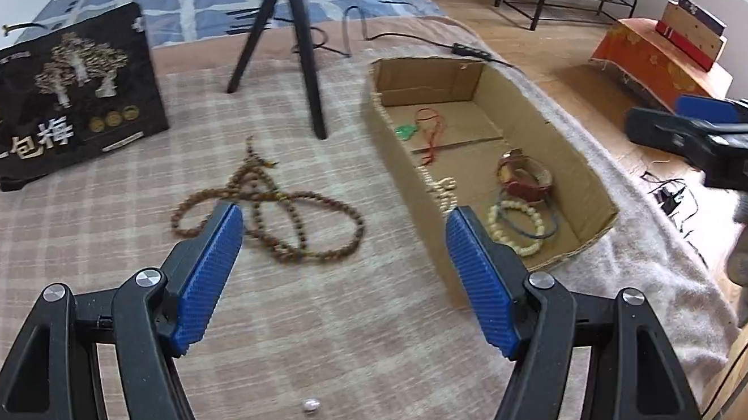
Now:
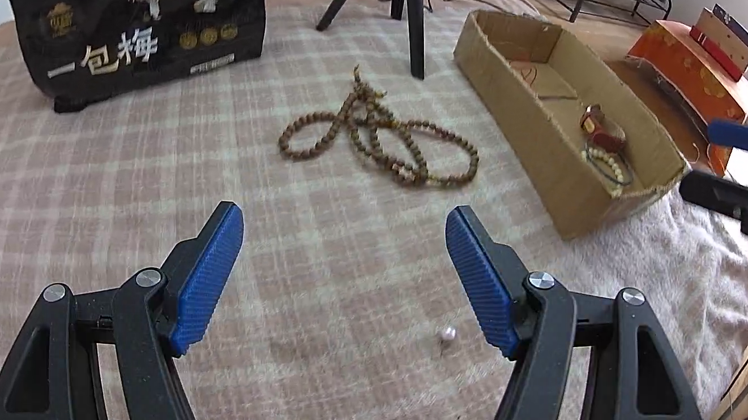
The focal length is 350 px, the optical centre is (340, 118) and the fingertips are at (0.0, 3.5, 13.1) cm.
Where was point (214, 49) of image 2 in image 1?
[120, 129]
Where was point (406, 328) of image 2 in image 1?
[273, 396]
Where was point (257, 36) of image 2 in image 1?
[157, 113]
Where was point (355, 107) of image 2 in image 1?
[245, 180]
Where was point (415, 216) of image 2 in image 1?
[289, 292]
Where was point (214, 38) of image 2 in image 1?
[119, 120]
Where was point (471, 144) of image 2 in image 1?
[358, 213]
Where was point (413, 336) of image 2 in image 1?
[279, 404]
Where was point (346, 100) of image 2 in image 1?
[234, 175]
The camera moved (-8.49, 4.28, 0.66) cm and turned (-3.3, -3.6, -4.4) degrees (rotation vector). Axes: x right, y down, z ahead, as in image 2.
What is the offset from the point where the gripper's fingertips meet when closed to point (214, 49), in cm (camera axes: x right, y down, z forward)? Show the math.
In image 1: (120, 129)
Lens distortion: too large to triangulate
Depth by eye ~ 31.3 cm
Right of the camera ~ -12.0 cm
Down from the camera ~ -6.5 cm
Offset = (right, down, depth) - fingertips = (-12.0, -6.5, 31.3) - (0.0, 3.5, 13.1) = (-12.0, -10.0, 18.2) cm
Between the fingers? no
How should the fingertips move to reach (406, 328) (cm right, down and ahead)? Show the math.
In image 1: (273, 396)
Lens distortion: too large to triangulate
Depth by eye ~ 17.5 cm
Right of the camera ~ 3.9 cm
Down from the camera ~ 12.4 cm
Offset = (right, down, depth) - fingertips = (3.9, 12.4, 17.5) - (0.0, 3.5, 13.1) = (3.9, 8.9, 4.4) cm
Between the fingers? no
